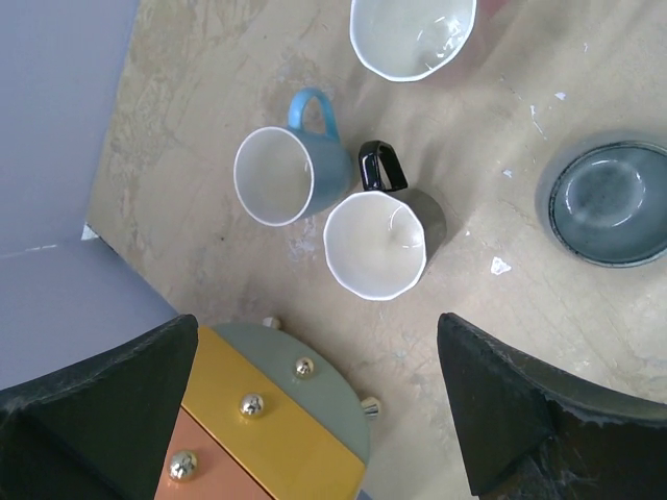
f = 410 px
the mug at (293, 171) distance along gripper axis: 25.8 centimetres
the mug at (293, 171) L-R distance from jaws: Left by 3.6 centimetres
